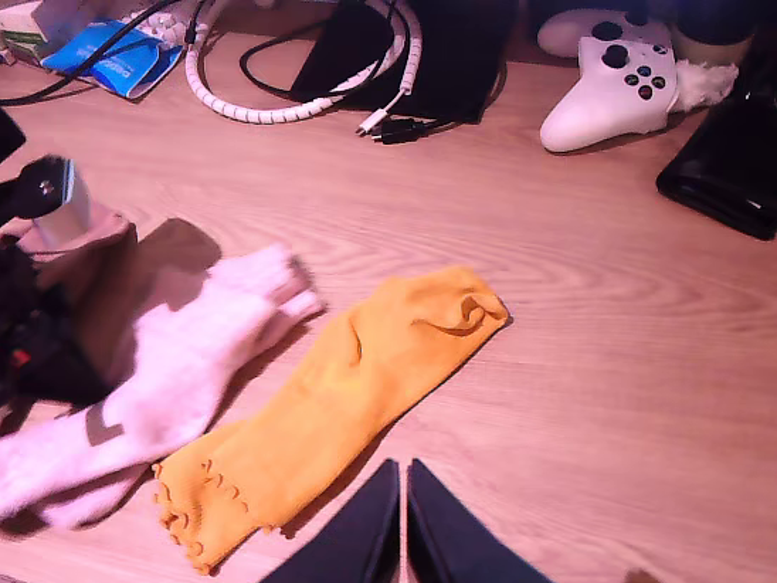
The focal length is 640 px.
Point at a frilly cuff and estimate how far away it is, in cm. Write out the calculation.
Pixel: (220, 517)
Edge pixels: (169, 531), (231, 482)
Size in pixels = √((231 − 169)² + (531 − 482)²) = 79 px
True size ≈ 4.9 cm
Depth = focal length × true size ÷ size in pixels = 640 × 4.9 ÷ 79 = 39.7 cm
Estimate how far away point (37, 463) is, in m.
0.398
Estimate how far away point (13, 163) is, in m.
0.595
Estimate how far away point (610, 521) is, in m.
0.373
